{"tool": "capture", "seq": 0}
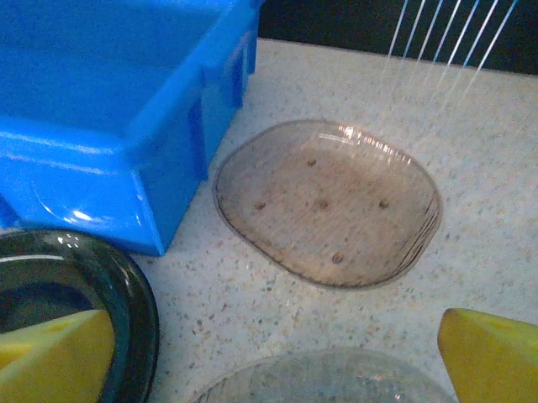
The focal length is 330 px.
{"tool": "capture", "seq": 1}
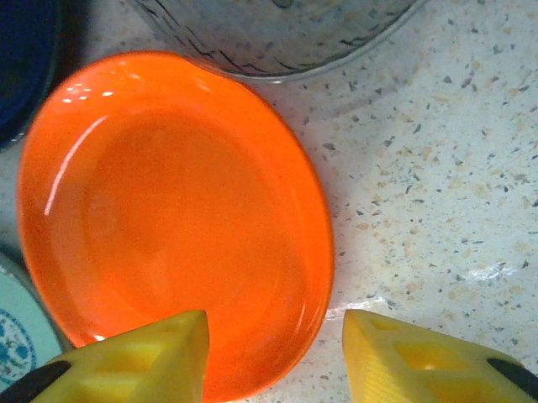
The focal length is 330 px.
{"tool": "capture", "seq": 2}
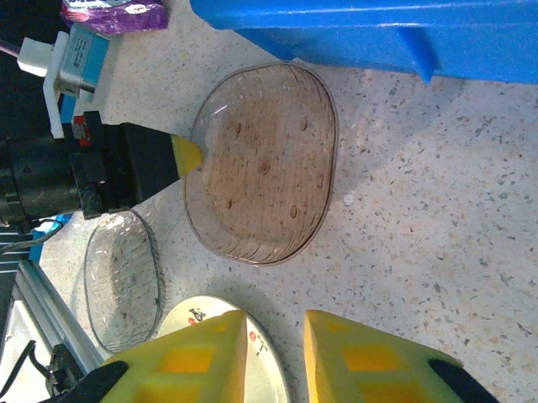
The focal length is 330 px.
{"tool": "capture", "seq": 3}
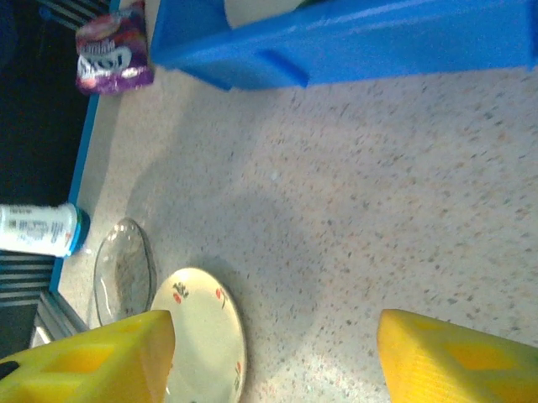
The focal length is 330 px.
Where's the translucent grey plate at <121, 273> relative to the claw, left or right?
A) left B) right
A
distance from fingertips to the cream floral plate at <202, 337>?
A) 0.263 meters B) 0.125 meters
A
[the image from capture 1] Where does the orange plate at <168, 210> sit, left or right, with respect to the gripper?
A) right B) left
B
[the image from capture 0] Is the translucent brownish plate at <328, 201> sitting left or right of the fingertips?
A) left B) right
B
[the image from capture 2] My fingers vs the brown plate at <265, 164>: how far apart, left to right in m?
0.006 meters to the left.
